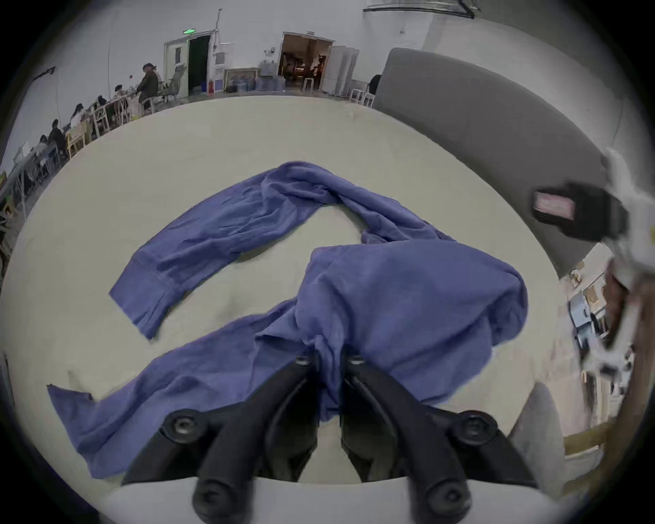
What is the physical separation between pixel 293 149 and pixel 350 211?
0.719 feet

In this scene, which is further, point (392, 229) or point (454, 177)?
point (454, 177)

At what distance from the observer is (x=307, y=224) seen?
0.770ft

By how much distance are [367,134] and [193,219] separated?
592 millimetres

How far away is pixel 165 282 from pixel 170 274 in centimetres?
1.1

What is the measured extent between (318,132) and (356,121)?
1.056 feet

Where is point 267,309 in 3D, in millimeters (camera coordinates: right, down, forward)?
(-51, 39, 156)

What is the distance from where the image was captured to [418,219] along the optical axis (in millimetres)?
189

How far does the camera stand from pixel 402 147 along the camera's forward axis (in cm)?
55.4

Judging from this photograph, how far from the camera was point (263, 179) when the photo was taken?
0.26 m

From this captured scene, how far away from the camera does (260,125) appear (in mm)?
441

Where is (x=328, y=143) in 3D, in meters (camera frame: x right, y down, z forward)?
(0.001, -0.288, 0.416)

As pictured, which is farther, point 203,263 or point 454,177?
point 454,177

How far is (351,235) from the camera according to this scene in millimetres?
238

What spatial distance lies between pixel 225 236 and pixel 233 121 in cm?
53.7

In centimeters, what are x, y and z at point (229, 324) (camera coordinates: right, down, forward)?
(-8.1, 5.1, 14.3)

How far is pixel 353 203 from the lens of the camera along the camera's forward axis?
0.25m

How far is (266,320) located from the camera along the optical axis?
149 mm

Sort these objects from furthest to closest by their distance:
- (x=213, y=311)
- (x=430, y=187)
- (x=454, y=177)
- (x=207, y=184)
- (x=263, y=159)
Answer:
1. (x=454, y=177)
2. (x=430, y=187)
3. (x=263, y=159)
4. (x=207, y=184)
5. (x=213, y=311)

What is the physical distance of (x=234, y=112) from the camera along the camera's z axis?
524mm

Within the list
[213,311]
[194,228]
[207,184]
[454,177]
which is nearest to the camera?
[213,311]

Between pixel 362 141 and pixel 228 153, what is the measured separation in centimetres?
36.7

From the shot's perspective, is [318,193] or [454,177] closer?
[318,193]
